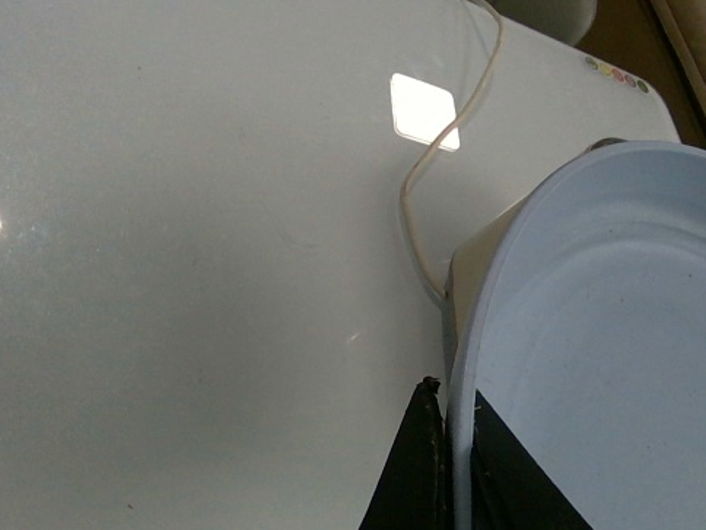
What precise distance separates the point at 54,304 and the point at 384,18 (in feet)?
1.520

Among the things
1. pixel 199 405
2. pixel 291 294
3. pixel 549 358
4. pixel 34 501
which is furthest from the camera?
pixel 291 294

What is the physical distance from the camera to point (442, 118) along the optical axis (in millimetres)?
601

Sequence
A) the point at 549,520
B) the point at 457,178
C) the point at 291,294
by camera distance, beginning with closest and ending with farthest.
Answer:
the point at 549,520
the point at 291,294
the point at 457,178

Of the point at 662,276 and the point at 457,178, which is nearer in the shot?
the point at 662,276

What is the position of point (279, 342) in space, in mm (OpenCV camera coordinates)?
(-50, 53, 403)

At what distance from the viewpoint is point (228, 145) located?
462mm

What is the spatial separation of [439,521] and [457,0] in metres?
0.755

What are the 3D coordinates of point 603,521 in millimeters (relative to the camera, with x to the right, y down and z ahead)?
(53, 54, 120)

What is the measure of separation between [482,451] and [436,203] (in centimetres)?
47.1

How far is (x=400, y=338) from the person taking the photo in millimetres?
453

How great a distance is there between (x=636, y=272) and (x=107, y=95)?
400mm

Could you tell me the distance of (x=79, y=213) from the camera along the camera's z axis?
1.252 ft

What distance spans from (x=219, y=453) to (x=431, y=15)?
21.70 inches

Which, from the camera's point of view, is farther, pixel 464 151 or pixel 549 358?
pixel 464 151

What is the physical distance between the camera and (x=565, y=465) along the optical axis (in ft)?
0.401

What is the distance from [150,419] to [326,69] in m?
0.360

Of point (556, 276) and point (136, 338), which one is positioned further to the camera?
point (136, 338)

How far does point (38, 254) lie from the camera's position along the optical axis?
35.9cm

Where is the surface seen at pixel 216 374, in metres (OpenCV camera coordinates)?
(-0.086, 0.069, 0.374)

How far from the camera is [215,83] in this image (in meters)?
0.486

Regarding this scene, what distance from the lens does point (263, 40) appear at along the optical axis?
1.755ft

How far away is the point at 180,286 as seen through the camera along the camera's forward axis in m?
0.389
